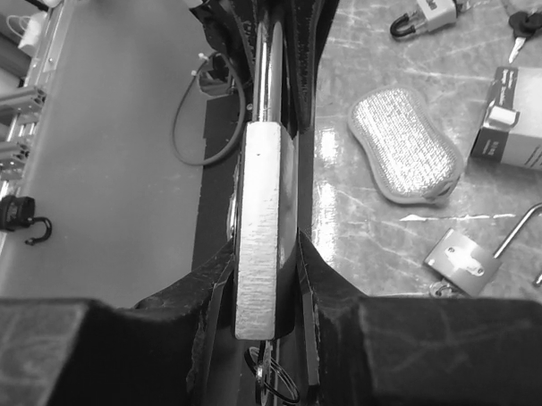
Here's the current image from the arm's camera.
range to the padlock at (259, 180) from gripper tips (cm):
6.4
